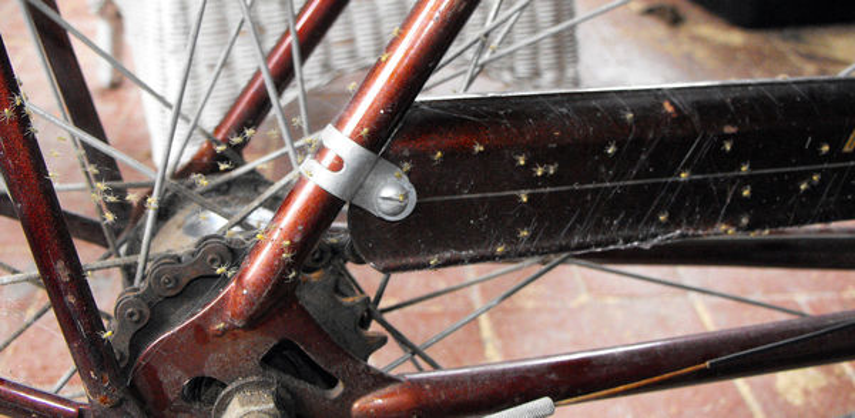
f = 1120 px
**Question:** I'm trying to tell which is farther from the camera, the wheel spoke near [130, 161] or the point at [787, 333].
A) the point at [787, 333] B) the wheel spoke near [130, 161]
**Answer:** A) the point at [787, 333]

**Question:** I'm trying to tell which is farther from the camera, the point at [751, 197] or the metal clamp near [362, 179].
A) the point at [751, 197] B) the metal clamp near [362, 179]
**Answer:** A) the point at [751, 197]

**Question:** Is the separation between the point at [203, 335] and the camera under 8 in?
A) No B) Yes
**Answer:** A) No

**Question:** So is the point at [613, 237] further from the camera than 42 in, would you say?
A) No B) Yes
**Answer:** A) No

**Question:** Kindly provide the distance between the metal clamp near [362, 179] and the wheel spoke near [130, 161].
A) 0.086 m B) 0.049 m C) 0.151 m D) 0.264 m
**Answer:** A) 0.086 m

